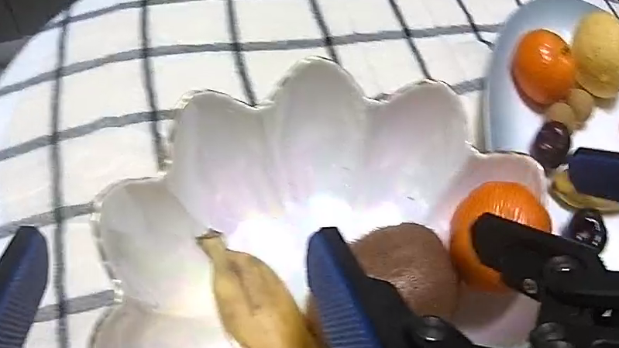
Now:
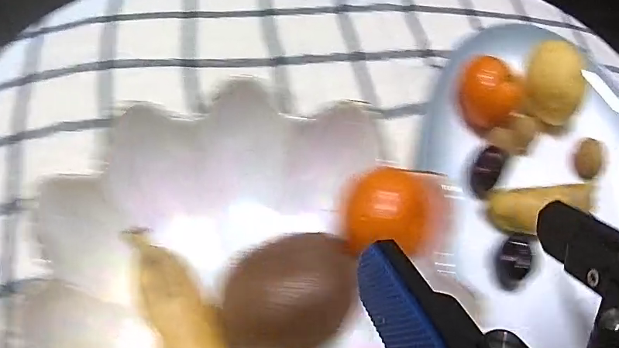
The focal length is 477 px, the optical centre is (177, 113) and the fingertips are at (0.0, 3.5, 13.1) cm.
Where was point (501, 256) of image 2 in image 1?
[576, 233]
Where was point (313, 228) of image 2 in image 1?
[403, 219]
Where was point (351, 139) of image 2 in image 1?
[437, 121]
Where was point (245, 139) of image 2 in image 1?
[323, 126]
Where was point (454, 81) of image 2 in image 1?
[510, 56]
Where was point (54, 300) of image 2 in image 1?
[124, 319]
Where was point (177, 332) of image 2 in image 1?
[266, 345]
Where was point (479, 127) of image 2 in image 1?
[538, 103]
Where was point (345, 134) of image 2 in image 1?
[428, 116]
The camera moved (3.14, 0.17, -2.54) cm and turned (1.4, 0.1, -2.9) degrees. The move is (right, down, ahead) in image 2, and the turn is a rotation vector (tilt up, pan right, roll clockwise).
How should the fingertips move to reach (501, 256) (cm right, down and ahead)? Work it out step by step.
Same point in image 1: (576, 233)
Lens distortion: too large to triangulate
Estimated depth ≈ 20.4 cm
Right of the camera ≈ 17.4 cm
Down from the camera ≈ 7.6 cm
From the fingertips = (right, down, depth) - fingertips = (17.4, 7.6, 20.4) - (0.0, 3.5, 13.1) = (17.4, 4.1, 7.3) cm
Is that point where the fingertips would close? no
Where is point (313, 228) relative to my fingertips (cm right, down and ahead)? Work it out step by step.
Same point in image 1: (403, 219)
Lens distortion: too large to triangulate
Estimated depth ≈ 24.1 cm
Right of the camera ≈ 7.2 cm
Down from the camera ≈ 6.1 cm
From the fingertips = (right, down, depth) - fingertips = (7.2, 6.1, 24.1) - (0.0, 3.5, 13.1) = (7.2, 2.6, 11.0) cm
Is that point where the fingertips would close? no
